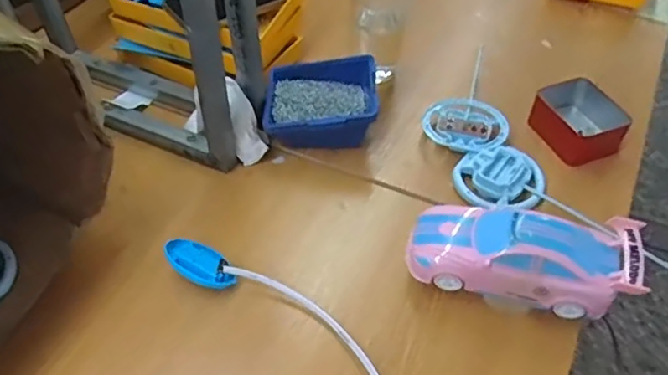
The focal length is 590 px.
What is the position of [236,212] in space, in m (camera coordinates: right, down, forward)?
(-0.114, 0.029, 0.681)

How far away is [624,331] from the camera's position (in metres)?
1.31

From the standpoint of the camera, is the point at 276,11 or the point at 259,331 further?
the point at 276,11

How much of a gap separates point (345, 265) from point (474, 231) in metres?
0.14

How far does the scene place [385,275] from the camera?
0.63 meters

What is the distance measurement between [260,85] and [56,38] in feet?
1.06

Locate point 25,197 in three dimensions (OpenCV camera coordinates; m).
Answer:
(-0.352, 0.012, 0.650)

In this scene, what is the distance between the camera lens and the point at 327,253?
648 millimetres

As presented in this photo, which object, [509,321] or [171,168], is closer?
[509,321]

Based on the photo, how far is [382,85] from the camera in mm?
830

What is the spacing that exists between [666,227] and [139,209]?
4.164ft

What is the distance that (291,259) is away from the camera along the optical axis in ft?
2.11

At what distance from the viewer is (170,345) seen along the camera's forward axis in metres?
0.58

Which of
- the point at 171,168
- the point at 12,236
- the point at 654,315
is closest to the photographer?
the point at 12,236

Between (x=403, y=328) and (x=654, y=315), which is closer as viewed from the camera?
(x=403, y=328)

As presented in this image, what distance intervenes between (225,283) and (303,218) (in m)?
0.13

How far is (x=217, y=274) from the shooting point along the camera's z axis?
599mm

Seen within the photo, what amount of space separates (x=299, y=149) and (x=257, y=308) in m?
0.22

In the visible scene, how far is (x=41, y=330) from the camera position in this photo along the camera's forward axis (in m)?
0.57

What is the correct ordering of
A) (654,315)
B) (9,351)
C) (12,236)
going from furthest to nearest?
1. (654,315)
2. (12,236)
3. (9,351)

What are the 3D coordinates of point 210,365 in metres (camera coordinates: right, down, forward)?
(-0.122, 0.175, 0.570)

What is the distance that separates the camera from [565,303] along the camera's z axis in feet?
1.82

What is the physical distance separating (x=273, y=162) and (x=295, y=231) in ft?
0.35
